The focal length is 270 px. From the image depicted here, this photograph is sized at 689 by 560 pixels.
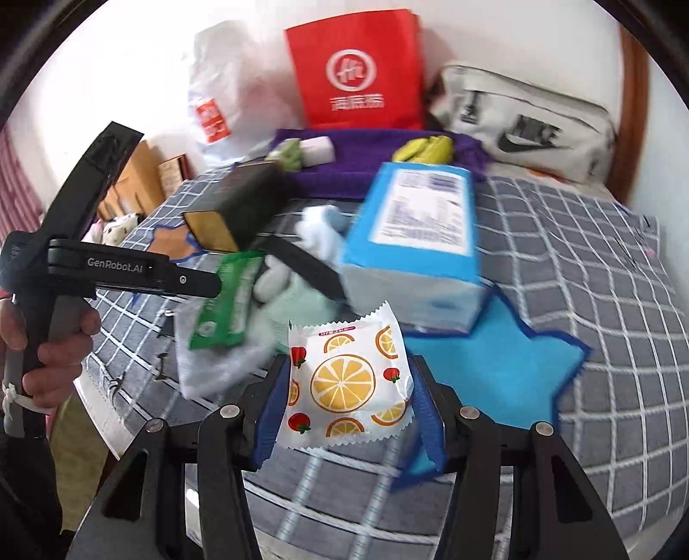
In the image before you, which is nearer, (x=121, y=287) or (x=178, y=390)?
(x=121, y=287)

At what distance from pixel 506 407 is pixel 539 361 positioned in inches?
1.68

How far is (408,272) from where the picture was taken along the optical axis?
0.499ft

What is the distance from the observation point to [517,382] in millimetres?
143

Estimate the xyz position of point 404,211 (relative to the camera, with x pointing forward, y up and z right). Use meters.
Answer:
(0.188, 0.061, 0.040)

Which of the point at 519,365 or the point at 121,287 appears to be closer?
the point at 121,287

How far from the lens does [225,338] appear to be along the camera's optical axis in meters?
0.189

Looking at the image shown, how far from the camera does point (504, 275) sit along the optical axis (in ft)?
0.674

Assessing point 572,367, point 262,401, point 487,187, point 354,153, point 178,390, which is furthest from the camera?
point 354,153

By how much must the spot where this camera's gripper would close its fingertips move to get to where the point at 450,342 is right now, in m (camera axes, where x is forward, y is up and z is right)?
(0.045, 0.002, 0.069)

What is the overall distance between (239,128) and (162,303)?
1.206ft

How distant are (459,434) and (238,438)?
0.215 feet

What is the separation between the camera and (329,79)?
0.365 metres

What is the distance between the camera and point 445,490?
11.1 centimetres

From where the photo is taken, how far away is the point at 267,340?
18.1 centimetres

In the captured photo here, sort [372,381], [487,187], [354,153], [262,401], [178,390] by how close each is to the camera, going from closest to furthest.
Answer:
[262,401] < [372,381] < [178,390] < [487,187] < [354,153]

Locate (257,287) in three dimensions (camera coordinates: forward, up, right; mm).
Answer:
(223, 5, -81)

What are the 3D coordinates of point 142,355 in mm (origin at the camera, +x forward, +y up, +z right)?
(202, -62, -208)

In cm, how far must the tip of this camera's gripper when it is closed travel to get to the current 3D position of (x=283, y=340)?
7.0

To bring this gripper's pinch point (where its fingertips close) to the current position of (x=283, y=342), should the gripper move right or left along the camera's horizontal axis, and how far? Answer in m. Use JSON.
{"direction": "left", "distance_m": 0.048}

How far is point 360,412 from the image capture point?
102mm

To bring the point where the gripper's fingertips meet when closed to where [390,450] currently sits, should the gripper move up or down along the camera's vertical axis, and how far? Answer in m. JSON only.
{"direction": "down", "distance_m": 0.056}

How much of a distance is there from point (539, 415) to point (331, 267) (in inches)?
7.44

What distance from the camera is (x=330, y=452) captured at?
14.0cm

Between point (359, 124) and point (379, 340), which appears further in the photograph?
point (359, 124)

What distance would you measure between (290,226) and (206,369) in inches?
7.26

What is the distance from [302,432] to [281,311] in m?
0.113
